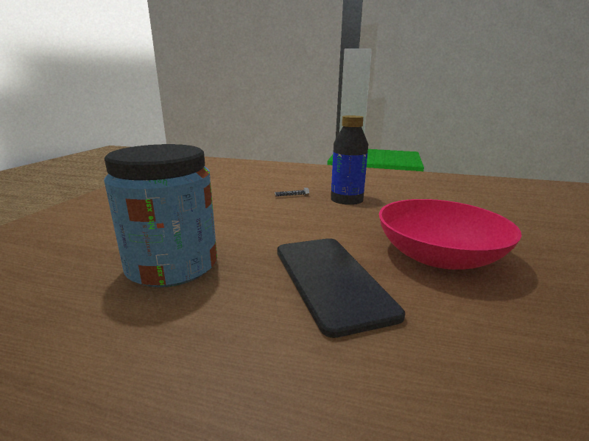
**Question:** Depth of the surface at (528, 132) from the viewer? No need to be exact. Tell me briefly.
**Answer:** The surface at (528, 132) sits about 212 centimeters away.

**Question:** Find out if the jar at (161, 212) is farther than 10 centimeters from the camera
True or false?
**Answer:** True.

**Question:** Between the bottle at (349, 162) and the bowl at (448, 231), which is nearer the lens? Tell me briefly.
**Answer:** Closer: the bowl

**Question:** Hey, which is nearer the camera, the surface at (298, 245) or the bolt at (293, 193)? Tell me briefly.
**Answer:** Going with the surface at (298, 245).

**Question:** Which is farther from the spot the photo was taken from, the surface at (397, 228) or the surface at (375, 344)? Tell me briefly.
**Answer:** The surface at (397, 228) is more distant.

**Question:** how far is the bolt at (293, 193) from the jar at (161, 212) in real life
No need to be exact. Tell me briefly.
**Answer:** I'd say 29 centimeters.

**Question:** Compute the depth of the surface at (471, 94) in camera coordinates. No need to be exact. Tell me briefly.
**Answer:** The camera is 226 centimeters from the surface at (471, 94).

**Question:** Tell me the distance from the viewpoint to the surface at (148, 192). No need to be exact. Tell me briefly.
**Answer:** I'd estimate 27 centimeters.

